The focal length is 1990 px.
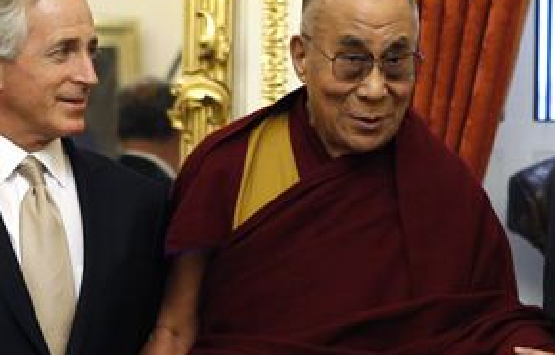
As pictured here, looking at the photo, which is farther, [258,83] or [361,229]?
[258,83]

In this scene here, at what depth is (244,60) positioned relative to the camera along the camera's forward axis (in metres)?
6.11

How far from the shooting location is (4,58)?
13.6 ft

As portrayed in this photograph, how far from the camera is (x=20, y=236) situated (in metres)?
4.12

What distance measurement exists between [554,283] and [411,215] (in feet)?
1.23

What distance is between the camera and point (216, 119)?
606 cm

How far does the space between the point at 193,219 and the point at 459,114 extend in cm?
205

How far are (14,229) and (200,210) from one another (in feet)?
1.33

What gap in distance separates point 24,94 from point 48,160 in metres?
0.16

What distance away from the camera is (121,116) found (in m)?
6.04

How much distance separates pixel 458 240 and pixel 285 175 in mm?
408

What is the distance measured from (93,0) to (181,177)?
6.02ft

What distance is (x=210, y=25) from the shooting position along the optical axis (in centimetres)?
605

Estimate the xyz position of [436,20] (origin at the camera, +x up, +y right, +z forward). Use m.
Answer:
(0.49, 0.50, 6.20)

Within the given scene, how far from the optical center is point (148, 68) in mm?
6068

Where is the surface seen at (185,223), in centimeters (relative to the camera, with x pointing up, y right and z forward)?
(-10, -20, 427)

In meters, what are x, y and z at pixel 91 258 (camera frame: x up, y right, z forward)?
(-0.17, -0.39, 4.17)

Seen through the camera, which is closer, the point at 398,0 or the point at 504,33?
the point at 398,0

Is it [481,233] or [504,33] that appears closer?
[481,233]

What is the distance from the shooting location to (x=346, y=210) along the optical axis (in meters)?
4.26

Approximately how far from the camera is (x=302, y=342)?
4.10 metres
